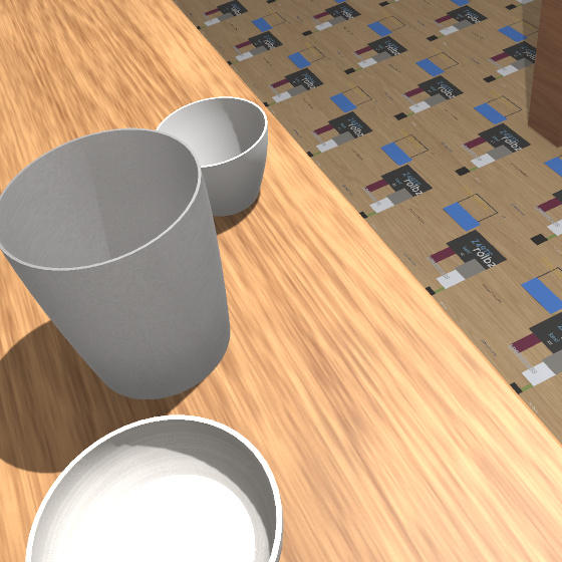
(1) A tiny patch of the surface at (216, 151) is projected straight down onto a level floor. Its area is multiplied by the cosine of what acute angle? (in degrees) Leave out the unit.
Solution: 71
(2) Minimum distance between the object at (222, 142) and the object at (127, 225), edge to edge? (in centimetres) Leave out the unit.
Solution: 3.6
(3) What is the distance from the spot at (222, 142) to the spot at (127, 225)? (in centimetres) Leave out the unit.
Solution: 9.7
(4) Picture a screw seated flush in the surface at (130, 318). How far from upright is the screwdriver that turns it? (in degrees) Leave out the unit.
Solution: 86
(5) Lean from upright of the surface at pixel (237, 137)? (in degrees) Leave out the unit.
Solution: 17
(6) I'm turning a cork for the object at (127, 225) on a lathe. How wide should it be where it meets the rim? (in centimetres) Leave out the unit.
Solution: 7.7
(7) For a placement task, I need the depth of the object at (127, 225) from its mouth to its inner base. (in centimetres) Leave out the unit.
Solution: 8.7
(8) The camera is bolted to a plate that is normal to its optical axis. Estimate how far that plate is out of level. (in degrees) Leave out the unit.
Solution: 44
